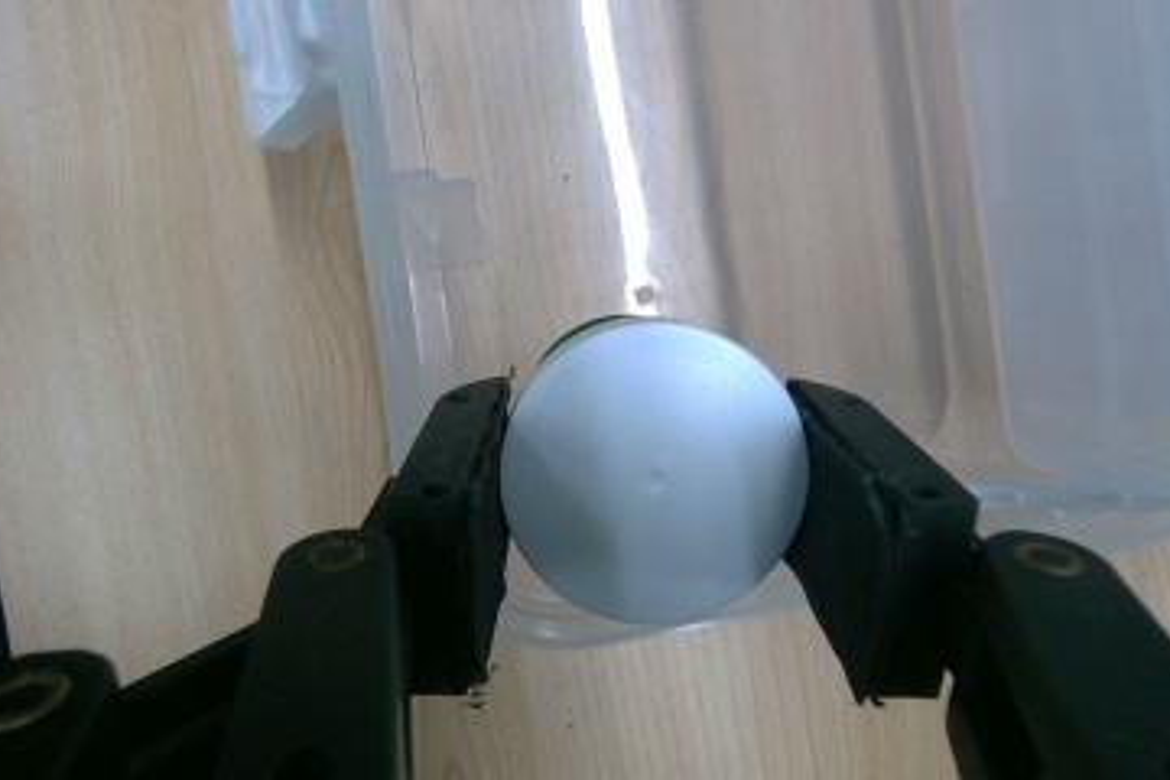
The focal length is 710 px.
Can you estimate how wide the white-capped container actually is, in centimeters? A rough figure will do. Number only.
Answer: 4
please estimate depth for the white-capped container
(Unit: centimeters) A rough figure will do. Number only.
Answer: 9
